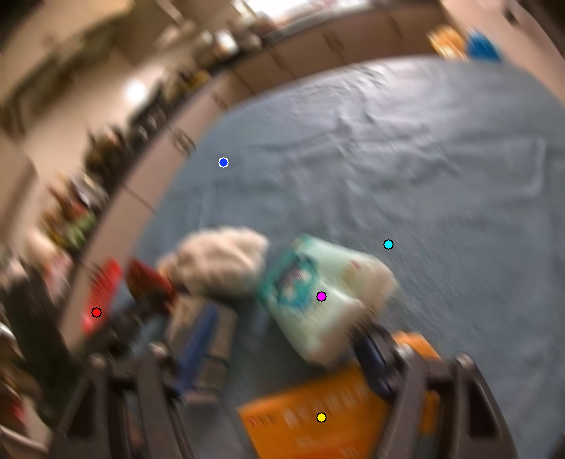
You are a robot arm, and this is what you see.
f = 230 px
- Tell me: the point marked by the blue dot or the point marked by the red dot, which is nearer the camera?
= point marked by the blue dot
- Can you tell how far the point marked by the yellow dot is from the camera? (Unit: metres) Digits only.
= 0.076
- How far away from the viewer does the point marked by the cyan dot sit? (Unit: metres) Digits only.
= 0.134
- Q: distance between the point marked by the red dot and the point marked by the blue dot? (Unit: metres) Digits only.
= 0.484
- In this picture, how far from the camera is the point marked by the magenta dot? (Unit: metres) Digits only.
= 0.093
